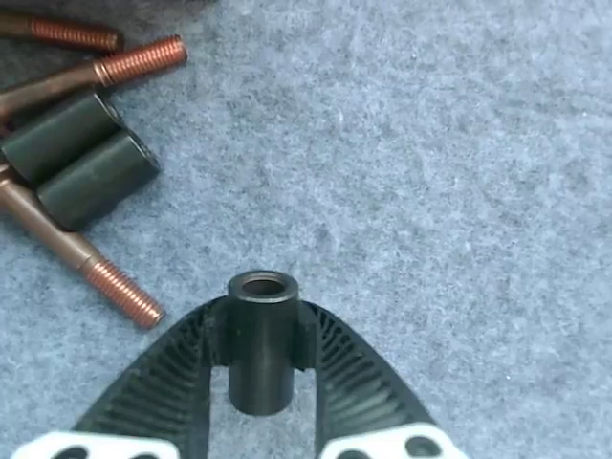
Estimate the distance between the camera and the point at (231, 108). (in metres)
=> Looking through the camera, the point at (231, 108) is about 0.151m away.
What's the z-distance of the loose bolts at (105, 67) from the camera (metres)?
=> Looking through the camera, the loose bolts at (105, 67) are about 0.141m away.
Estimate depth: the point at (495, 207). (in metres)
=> From where the picture was taken, the point at (495, 207) is about 0.150m away.
